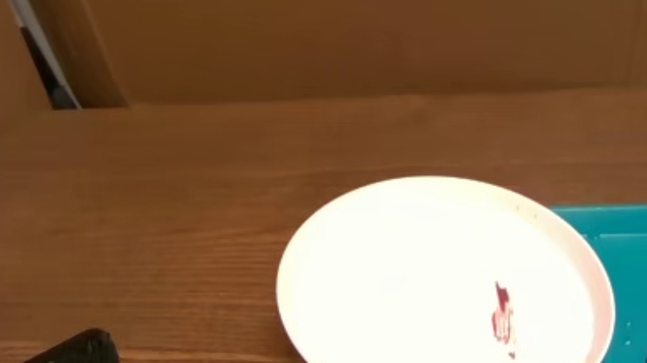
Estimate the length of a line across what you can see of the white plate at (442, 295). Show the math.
True span ~ 18.0 cm
Edges: (277, 274), (612, 330)
Apparent span = sqrt((612 - 277)**2 + (330 - 274)**2) = 340 px
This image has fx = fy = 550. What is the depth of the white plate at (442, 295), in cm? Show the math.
Depth = focal length * true span / apparent span = 550 * 18.0 / 340 = 29.1 cm
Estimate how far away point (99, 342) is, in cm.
8.9
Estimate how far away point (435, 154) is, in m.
0.49
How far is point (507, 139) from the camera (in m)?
0.51
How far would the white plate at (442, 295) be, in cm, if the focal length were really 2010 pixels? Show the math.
Depth = focal length * true span / apparent span = 2010 * 18.0 / 340 = 106.4 cm
